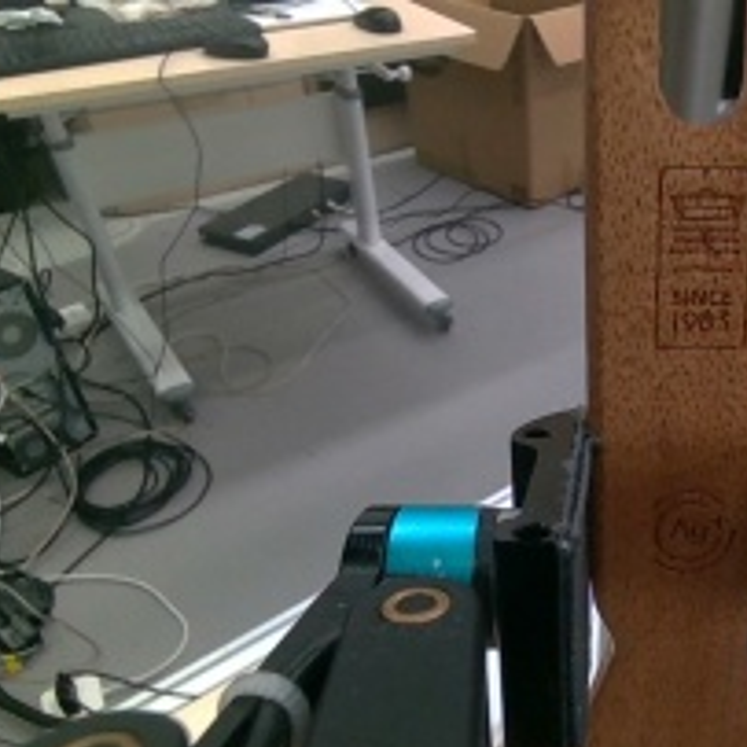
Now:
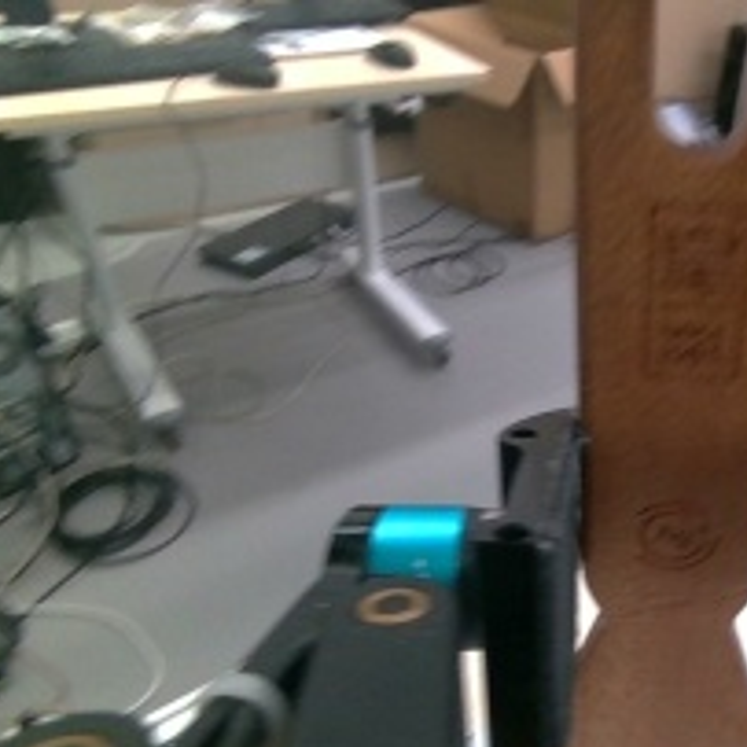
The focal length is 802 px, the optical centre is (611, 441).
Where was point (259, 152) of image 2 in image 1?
[253, 127]
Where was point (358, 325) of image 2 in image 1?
[361, 296]
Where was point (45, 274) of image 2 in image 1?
[51, 259]
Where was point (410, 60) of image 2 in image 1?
[395, 26]
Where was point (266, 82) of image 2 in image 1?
[256, 53]
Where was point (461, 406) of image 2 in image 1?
[466, 369]
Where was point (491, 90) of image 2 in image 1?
[478, 52]
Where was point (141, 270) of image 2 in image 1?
[145, 251]
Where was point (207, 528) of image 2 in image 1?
[225, 495]
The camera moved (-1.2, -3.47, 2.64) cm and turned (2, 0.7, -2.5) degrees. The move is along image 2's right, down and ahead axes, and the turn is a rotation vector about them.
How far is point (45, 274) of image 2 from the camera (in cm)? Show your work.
Same point in image 1: (51, 259)
Lens distortion: small
Without the rotation = (51, 259) rotated by (-2, -0.7, 2.5) degrees = (49, 262)
Disparity in y = 262 - 274 = -12 px
Pixels from centre = 262 - 441 = -179 px
Depth = (focal length * move down - pixels from centre * move ahead) / disparity = (802 * (-3.47) - (-179) * 2.64) / (-12) = (-2782.94 - (-472.56)) / (-12) = -2310.38 / (-12) = 192.5 cm
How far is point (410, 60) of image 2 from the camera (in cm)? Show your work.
Same point in image 1: (395, 26)
Lens distortion: small
Without the rotation = (395, 26) rotated by (-2, -0.7, 2.5) degrees = (406, 51)
Disparity in y = 51 - 60 = -9 px, too small to triangulate
Estimated depth ≈ 142.1 cm
